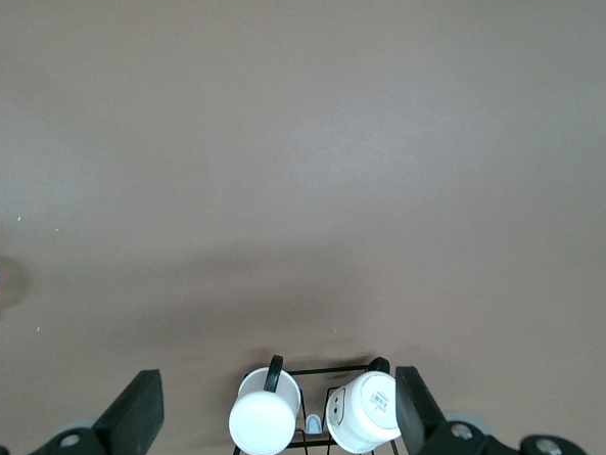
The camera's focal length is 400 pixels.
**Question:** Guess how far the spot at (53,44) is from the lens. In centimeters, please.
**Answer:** 61.0

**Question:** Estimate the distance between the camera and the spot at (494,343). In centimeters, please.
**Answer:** 63.8

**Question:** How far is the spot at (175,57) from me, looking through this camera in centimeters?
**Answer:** 60.7

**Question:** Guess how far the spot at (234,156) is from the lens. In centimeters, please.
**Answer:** 62.0

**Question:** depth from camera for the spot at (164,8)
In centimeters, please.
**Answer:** 60.0

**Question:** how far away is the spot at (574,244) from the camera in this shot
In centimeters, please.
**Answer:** 61.9

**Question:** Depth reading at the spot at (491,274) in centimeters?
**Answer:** 62.7

